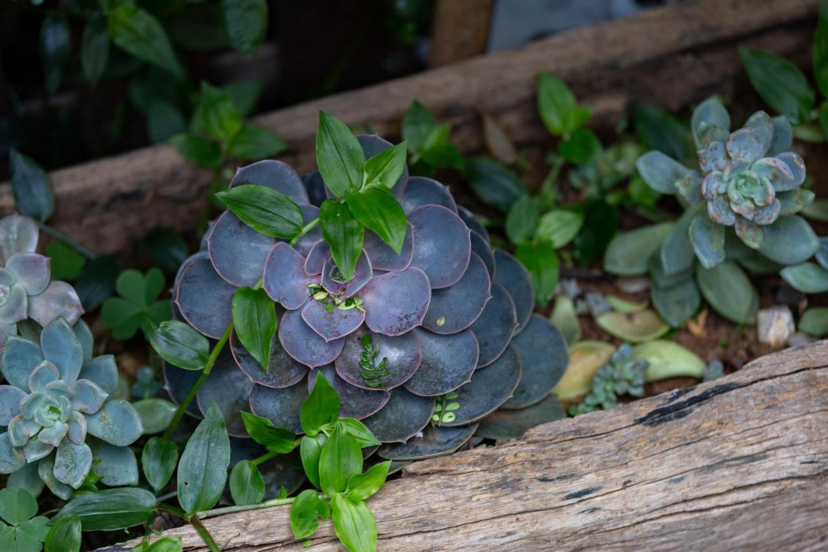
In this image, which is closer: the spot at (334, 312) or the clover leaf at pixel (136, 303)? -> The spot at (334, 312).
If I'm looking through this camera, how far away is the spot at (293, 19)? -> Roughly 27.0 in.
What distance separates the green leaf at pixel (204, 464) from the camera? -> Roughly 16.9 in.
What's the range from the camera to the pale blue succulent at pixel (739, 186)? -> Roughly 18.8 in.
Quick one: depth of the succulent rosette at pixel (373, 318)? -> Roughly 16.7 in.
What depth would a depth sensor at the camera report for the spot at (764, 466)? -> Roughly 17.3 in.
